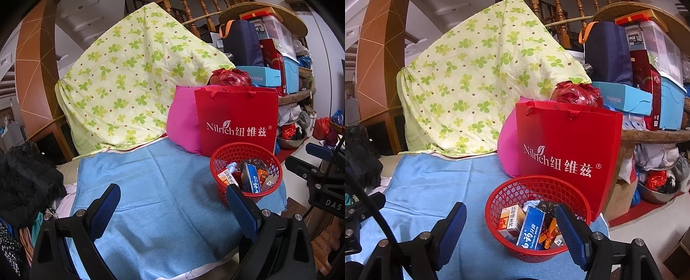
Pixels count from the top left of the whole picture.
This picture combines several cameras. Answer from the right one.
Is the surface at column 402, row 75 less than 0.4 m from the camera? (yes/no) No.
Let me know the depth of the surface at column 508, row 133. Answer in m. About 0.709 m.
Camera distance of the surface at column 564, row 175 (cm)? About 41.4 cm.
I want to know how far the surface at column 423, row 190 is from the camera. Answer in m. About 0.602 m.
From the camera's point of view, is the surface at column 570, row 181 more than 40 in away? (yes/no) No.
